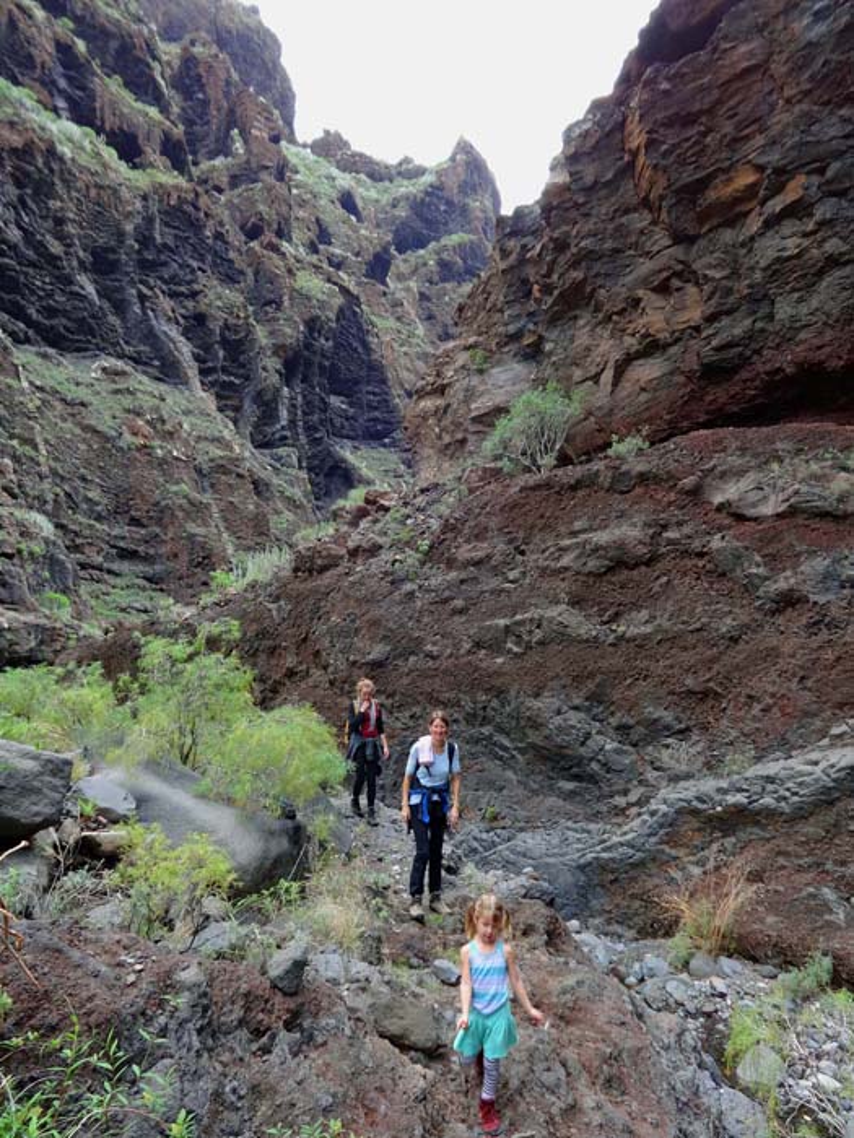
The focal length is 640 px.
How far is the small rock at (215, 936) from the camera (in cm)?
355.7
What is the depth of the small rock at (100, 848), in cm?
418.0
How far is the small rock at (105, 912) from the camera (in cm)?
349.0
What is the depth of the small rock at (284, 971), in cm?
322.7
